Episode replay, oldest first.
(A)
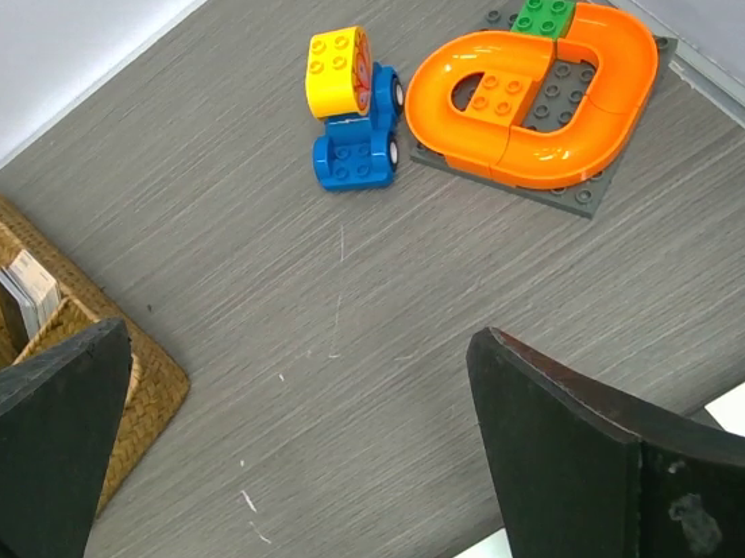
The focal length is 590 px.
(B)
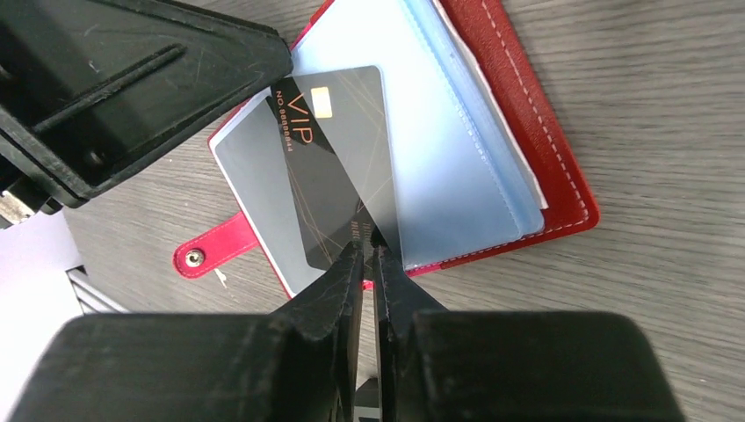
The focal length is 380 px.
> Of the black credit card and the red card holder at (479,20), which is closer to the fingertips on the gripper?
The black credit card.
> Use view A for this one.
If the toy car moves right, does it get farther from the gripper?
Yes.
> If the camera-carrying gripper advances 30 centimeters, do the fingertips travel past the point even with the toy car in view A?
Yes.
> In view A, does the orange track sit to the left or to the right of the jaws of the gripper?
Right.
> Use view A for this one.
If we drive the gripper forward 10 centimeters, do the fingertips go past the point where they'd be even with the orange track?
No.
